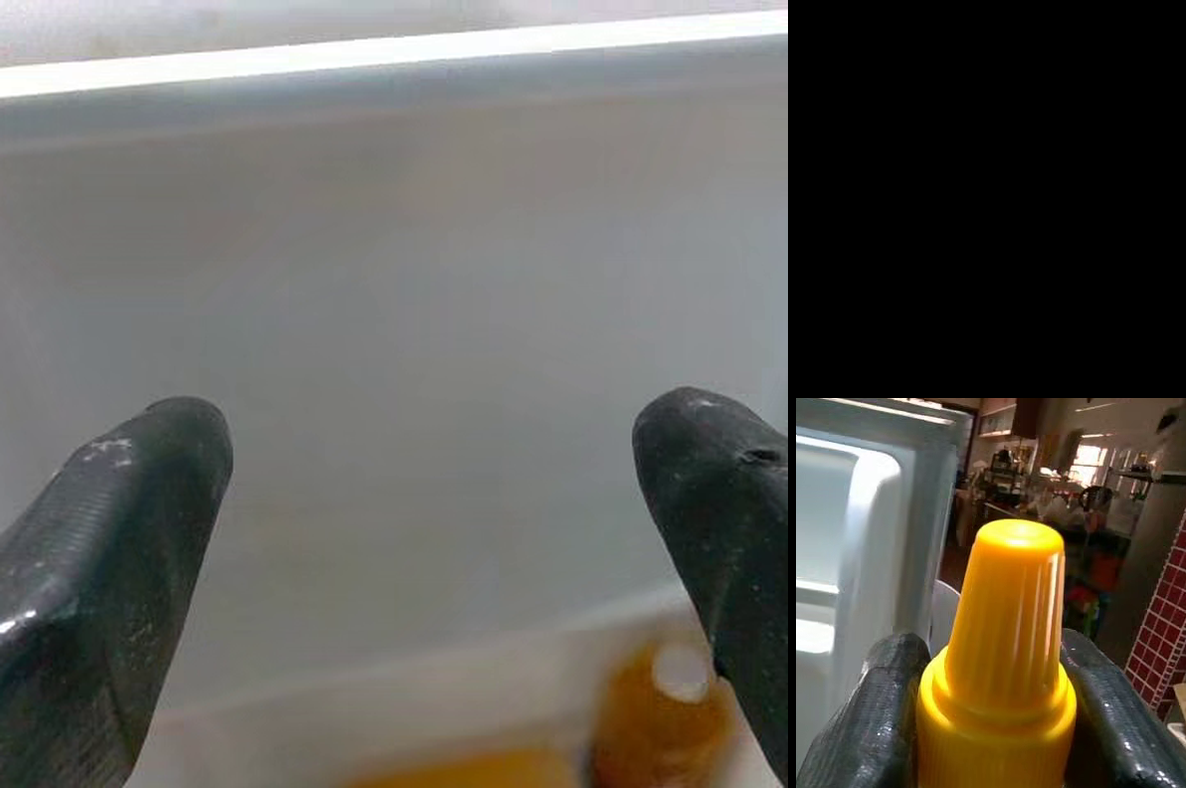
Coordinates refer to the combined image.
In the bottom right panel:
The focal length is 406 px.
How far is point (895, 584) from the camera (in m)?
0.373
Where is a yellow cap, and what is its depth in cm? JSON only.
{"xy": [1002, 676], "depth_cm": 6.3}
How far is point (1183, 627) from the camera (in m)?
1.075
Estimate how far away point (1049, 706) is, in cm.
6.6
